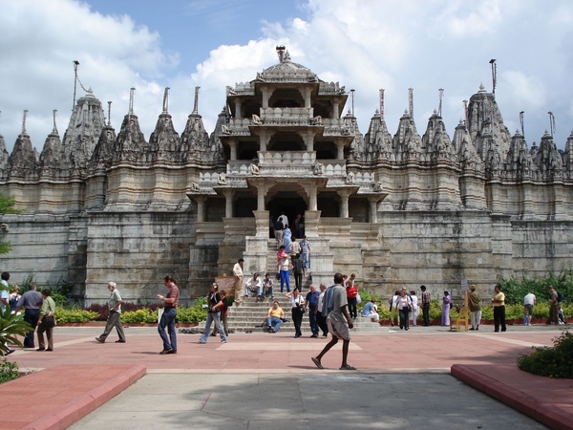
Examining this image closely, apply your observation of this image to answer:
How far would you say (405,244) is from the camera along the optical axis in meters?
34.9

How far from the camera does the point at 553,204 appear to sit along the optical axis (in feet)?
134

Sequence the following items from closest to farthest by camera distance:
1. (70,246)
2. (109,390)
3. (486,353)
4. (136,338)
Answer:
(109,390) → (486,353) → (136,338) → (70,246)

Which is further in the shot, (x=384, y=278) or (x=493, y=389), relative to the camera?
(x=384, y=278)

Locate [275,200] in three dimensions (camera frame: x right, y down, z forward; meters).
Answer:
(-0.63, -0.85, 33.84)

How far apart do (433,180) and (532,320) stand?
1396 cm

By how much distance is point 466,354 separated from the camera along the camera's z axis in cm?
1364

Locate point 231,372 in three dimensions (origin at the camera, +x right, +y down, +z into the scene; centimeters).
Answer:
(-102, 291, 1086)

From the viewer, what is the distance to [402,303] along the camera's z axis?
873 inches

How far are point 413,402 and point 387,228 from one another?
2719cm

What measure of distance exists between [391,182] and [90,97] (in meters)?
33.9

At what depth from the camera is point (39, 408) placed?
738cm

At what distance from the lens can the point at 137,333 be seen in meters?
21.5

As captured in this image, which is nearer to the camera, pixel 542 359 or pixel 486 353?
pixel 542 359

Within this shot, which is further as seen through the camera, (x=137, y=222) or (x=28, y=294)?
(x=137, y=222)

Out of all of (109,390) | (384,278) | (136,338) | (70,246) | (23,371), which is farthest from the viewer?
(70,246)

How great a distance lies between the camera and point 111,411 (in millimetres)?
7926

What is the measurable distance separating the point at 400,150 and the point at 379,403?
106 feet

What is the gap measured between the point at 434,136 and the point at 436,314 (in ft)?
55.1

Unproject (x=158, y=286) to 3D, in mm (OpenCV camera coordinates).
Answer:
(-7497, 4152, 34219)

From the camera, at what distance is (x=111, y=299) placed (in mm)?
16375

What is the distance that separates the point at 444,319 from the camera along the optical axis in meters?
24.8

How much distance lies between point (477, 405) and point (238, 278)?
16.0 m
